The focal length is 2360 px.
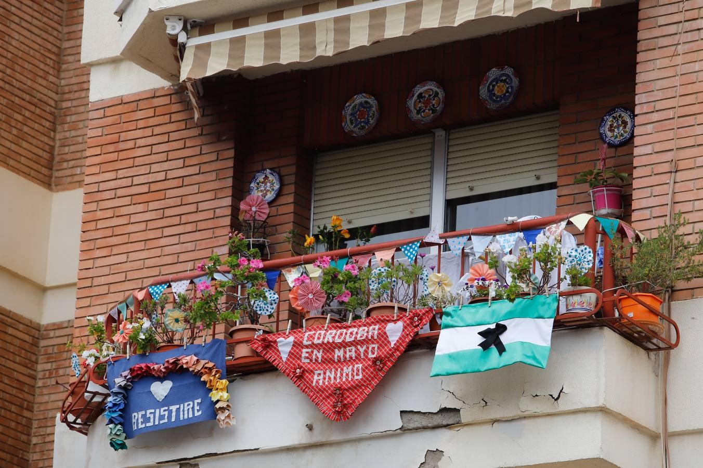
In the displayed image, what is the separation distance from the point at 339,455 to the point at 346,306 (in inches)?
46.1

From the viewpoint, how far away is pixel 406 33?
18.3 meters

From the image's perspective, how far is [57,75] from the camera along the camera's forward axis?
27597 mm

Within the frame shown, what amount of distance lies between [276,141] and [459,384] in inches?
237

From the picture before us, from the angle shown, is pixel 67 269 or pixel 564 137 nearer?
pixel 564 137

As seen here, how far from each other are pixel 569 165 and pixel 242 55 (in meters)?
2.86

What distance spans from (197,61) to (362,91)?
2211 millimetres

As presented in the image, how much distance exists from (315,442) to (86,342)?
4.89 metres

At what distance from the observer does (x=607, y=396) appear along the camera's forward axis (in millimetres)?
15231

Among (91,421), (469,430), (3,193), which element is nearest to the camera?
(469,430)

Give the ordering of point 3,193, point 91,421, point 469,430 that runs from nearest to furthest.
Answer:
1. point 469,430
2. point 91,421
3. point 3,193

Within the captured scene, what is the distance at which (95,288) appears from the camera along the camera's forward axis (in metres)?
21.6

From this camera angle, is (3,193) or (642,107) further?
(3,193)

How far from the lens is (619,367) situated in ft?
51.1

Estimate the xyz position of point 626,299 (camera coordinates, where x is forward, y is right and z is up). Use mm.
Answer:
(15604, 1814, -434)

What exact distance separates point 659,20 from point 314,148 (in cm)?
506

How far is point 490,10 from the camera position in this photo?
58.3ft

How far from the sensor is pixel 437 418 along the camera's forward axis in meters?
16.2

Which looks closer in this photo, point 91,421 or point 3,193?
point 91,421

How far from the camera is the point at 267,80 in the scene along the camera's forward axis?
22.2 metres

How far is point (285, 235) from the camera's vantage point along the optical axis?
2098 cm

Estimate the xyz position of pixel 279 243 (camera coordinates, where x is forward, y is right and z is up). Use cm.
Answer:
(2106, -64, -9)

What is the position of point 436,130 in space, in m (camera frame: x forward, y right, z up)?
(20.86, 0.75, 0.92)
